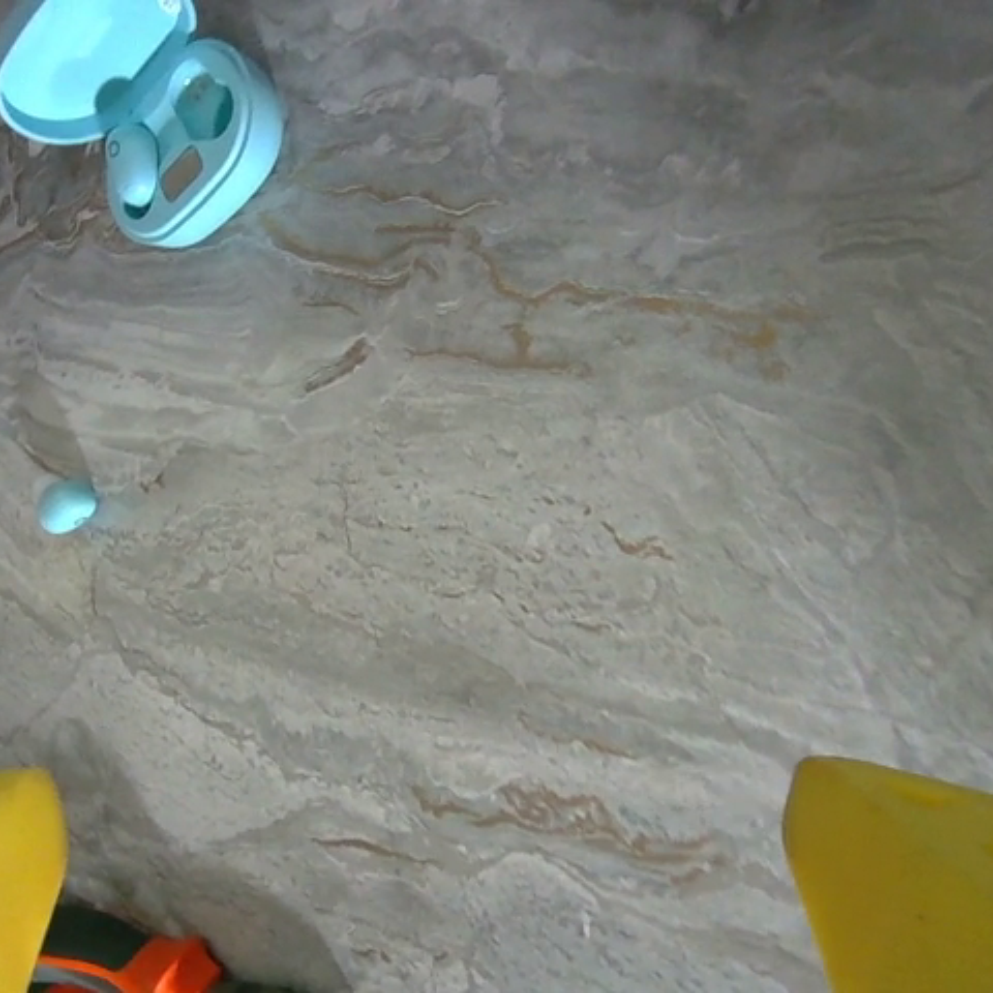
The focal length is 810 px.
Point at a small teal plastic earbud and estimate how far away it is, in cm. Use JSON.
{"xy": [67, 505], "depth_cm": 26.2}
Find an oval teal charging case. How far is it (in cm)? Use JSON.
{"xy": [187, 112], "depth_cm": 21.3}
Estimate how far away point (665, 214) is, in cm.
16.5
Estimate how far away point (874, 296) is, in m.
0.15
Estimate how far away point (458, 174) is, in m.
0.19
